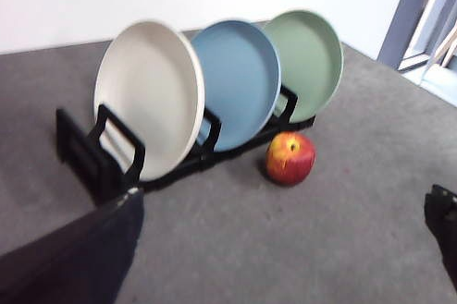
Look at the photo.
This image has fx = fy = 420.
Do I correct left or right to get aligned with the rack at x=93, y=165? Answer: left
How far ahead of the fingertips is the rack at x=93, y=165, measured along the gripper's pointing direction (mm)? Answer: approximately 345 mm
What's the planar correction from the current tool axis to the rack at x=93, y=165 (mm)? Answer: left 235 mm, then down 165 mm
